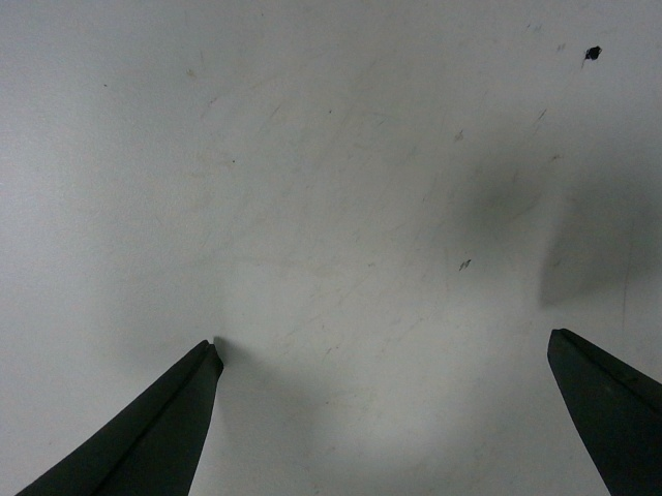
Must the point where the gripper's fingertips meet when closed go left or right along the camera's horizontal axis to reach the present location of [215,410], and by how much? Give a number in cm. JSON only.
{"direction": "left", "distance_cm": 3.7}

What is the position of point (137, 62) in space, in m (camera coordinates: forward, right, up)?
(0.088, -0.042, 0.041)

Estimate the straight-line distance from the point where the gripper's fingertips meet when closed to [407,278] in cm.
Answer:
2.0

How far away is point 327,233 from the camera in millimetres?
99

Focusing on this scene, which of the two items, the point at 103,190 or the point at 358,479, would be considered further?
the point at 358,479

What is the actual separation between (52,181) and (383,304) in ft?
0.269

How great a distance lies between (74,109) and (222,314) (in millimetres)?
56

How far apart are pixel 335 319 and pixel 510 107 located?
0.067 metres

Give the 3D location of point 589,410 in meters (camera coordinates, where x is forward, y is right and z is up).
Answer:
(0.085, 0.054, -0.033)

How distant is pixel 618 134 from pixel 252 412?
0.381ft

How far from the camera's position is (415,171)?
0.099 metres

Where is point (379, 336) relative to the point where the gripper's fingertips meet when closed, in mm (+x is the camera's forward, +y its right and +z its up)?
(5, 4, 1)

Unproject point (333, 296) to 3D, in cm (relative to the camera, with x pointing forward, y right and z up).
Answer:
(10.2, 0.1, -1.1)

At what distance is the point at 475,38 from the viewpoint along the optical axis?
0.096 meters

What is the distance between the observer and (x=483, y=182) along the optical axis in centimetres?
10.1

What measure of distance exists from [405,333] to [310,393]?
0.029m

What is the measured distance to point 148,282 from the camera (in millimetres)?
97

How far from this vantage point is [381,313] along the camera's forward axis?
104 mm

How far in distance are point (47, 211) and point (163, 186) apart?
0.027 m

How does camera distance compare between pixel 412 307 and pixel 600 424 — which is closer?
pixel 600 424

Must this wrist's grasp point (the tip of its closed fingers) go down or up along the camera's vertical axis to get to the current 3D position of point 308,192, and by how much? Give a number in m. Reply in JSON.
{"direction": "up", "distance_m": 0.037}

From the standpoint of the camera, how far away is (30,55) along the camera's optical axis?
87 millimetres

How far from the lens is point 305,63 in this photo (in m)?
0.092

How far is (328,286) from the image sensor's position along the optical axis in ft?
0.333
